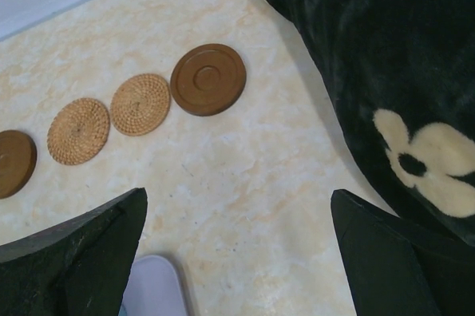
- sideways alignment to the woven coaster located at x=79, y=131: left 25 cm
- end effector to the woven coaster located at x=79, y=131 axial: 24 cm
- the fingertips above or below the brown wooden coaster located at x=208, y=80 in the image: below
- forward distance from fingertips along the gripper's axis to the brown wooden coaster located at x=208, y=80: 27 cm
